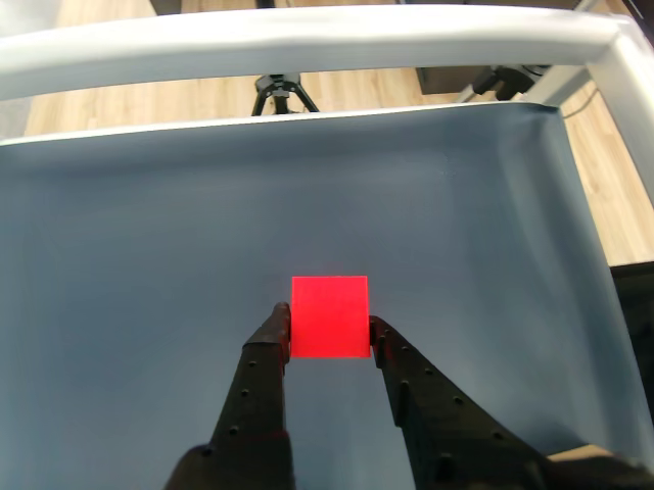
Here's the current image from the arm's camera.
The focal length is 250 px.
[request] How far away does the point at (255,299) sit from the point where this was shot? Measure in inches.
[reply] 8.7in
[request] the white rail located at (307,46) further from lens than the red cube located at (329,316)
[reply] Yes
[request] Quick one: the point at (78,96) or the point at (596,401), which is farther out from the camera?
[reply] The point at (78,96)
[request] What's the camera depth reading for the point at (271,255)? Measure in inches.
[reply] 9.0in
